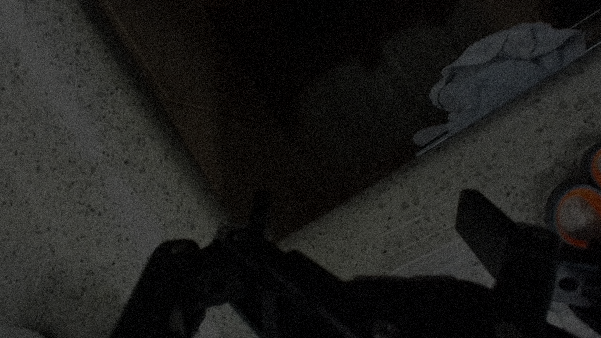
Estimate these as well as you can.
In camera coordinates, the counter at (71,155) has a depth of 28 centimeters.
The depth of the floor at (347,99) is 108 centimeters.
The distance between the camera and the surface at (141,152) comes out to 27 centimeters.
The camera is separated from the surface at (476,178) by 24 centimeters.
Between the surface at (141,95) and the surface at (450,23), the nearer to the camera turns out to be the surface at (141,95).
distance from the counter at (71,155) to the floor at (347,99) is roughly 89 centimeters
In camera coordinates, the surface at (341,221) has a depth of 25 centimeters.
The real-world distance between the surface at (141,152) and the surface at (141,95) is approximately 5 centimeters.
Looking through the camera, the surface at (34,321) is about 29 centimeters away.
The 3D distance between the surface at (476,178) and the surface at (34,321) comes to 38 centimeters.
